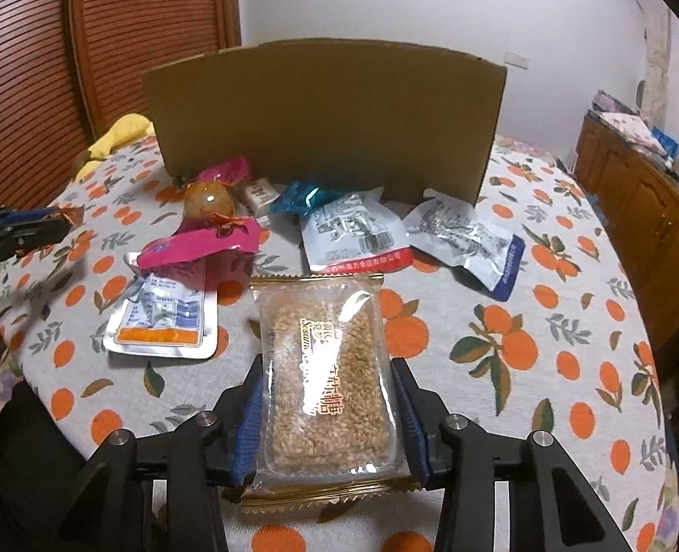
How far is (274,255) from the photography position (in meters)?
0.187

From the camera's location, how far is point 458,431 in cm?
6.8

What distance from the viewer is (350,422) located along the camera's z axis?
0.089m

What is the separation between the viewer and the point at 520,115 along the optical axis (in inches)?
62.63

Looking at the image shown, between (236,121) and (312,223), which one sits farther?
(236,121)

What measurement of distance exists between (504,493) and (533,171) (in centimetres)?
35.4

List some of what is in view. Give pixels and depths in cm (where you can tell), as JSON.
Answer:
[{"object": "pink pack", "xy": [199, 248], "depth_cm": 15.2}, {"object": "red strip", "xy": [366, 263], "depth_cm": 17.7}, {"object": "orange label", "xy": [160, 322], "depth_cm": 13.7}, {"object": "clear sesame candy pack", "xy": [324, 341]}, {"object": "silver-blue pouch", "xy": [465, 238], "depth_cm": 17.8}]

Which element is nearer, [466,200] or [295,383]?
[295,383]

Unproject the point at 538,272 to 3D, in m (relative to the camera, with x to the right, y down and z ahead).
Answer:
(0.141, -0.003, 0.181)

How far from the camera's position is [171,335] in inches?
5.28

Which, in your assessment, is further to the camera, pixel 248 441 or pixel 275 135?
pixel 275 135

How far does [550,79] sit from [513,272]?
214.7 cm

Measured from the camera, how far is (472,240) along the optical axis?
17.7 cm

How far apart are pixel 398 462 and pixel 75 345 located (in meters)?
0.192

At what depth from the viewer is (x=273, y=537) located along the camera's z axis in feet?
0.262

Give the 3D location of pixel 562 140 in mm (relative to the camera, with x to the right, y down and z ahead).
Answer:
(1608, -976, 1568)

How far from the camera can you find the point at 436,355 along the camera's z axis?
13.9 centimetres

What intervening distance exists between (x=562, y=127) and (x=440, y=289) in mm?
2276
